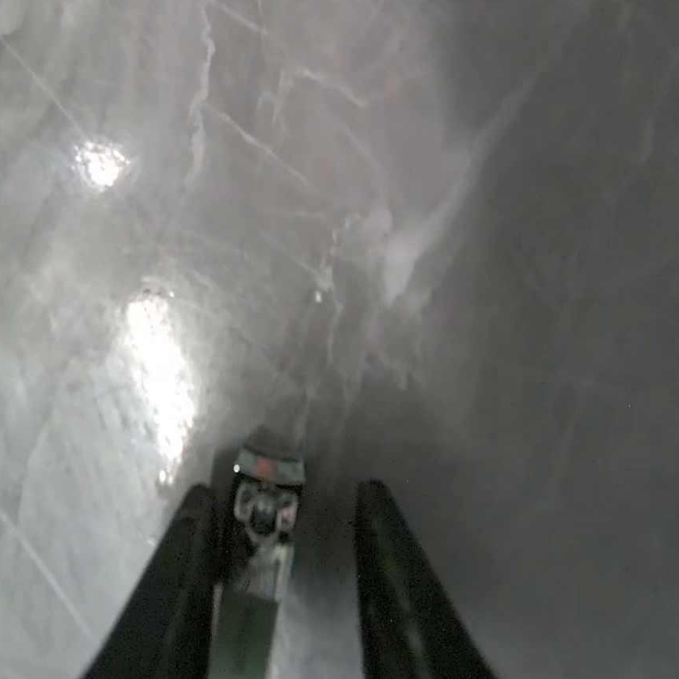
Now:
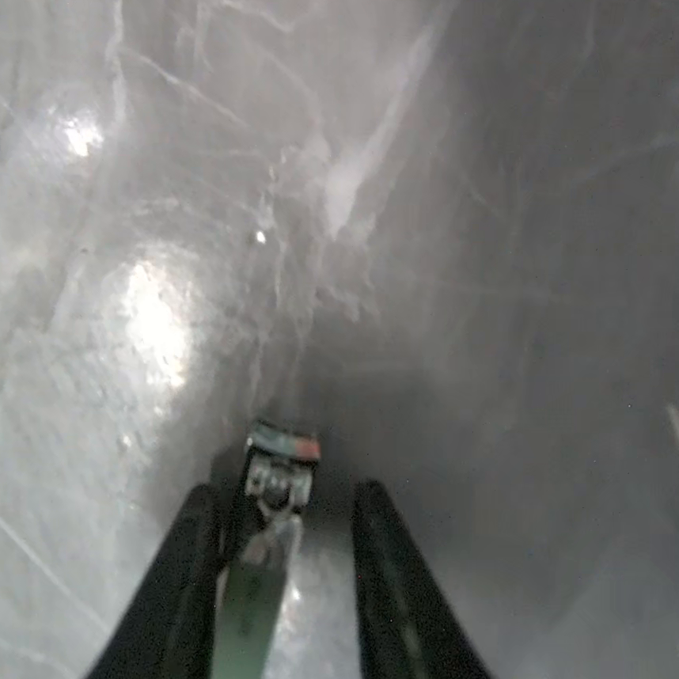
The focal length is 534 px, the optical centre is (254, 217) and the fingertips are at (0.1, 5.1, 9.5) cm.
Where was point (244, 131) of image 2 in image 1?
[312, 194]
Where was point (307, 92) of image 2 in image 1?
[375, 165]
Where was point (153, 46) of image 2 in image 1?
[234, 106]
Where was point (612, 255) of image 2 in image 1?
[658, 352]
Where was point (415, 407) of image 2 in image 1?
[456, 481]
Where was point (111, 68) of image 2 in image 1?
[193, 122]
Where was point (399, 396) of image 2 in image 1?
[440, 468]
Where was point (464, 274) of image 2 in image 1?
[512, 355]
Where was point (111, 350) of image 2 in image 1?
[162, 390]
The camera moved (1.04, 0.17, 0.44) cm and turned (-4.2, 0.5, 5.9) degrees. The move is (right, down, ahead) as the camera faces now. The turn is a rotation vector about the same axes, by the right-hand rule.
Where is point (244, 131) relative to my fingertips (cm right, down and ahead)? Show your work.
Match in image 1: (312, 194)
Lens distortion: small
Without the rotation = (312, 194) rotated by (4.2, -0.5, -5.9) degrees = (303, 149)
Disparity in x = 303 - 244 = 59 px
Pixels from centre = 303 - 254 = 49 px
Depth = (focal length · move right - pixels from centre · move ahead) / disparity = (534 · 1.04 - 49 · 0.44) / 59 = (555.36 - 21.56) / 59 = 533.8 / 59 = 9.0 cm
Right of the camera ≈ -0.2 cm
Down from the camera ≈ -1.3 cm
Offset = (right, down, depth) - fingertips = (-0.2, -1.3, 9.0) - (0.1, 5.1, 9.5) = (-0.3, -6.4, -0.5) cm
If I closed now, would that point be between the fingertips? no
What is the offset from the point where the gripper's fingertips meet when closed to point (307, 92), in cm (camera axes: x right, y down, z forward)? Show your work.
Match in image 1: (375, 165)
Lens distortion: small
Without the rotation = (375, 165) rotated by (4.2, -0.5, -5.9) degrees = (363, 113)
Disparity in x = 363 - 307 = 56 px
Pixels from centre = 363 - 254 = 109 px
Depth = (focal length · move right - pixels from centre · move ahead) / disparity = (534 · 1.04 - 109 · 0.44) / 56 = (555.36 - 47.96) / 56 = 507.4 / 56 = 9.1 cm
Right of the camera = (x - centre x) · depth / focal length = (307 - 254) · 9.1 / 534 = 0.9 cm
Down from the camera = (y - centre y) · depth / focal length = (92 - 217) · 9.1 / 534 = -2.1 cm
Offset = (right, down, depth) - fingertips = (0.9, -2.1, 9.1) - (0.1, 5.1, 9.5) = (0.8, -7.2, -0.4) cm
If I closed now, would that point be between the fingertips? no
